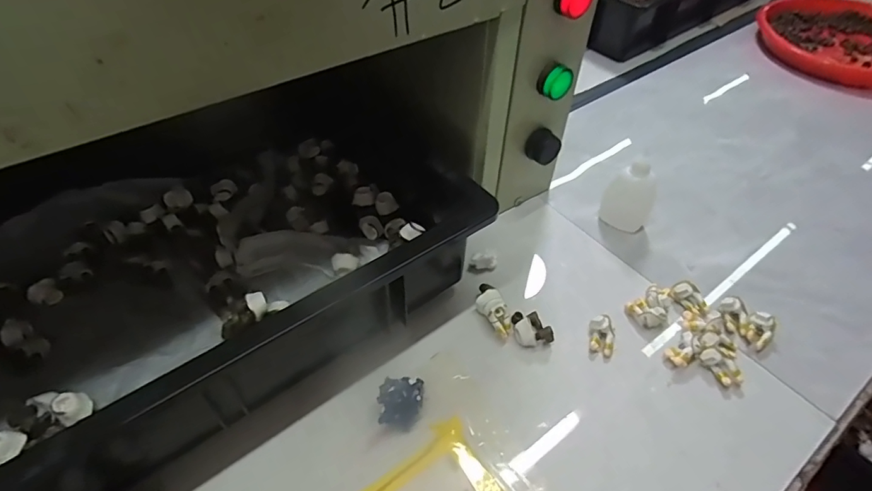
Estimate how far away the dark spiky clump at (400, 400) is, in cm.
34.8
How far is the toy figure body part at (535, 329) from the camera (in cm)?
39.0
